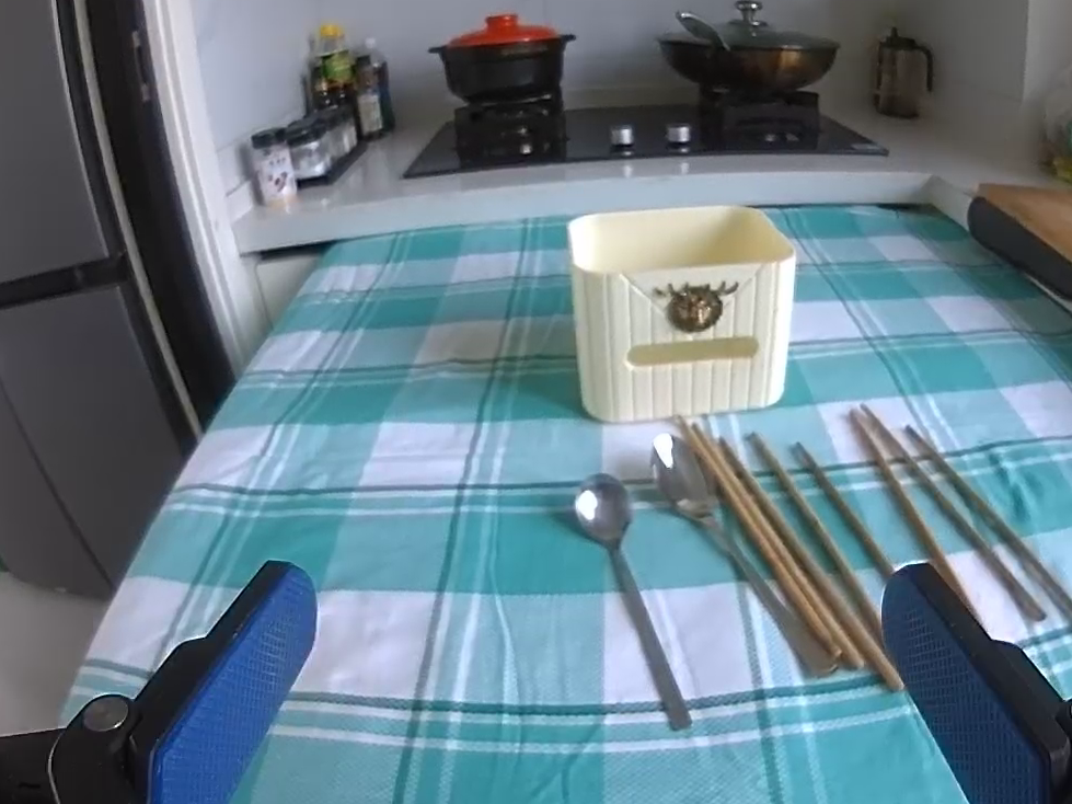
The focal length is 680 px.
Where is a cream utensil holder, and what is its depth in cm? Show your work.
Position in the image: (683, 300)
Edge pixels: (575, 320), (791, 305)
Apparent size = √((791 - 575)² + (320 - 305)²) = 217 px
Physical size ≈ 15.6 cm
Distance = focal length × physical size / apparent size = 680 × 15.6 / 217 = 48.9 cm
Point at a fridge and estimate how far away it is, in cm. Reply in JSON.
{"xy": [87, 335], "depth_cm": 86.9}
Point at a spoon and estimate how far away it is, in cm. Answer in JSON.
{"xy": [683, 483], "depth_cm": 43.1}
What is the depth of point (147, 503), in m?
1.05
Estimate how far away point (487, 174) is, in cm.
92.7
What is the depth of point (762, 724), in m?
0.29
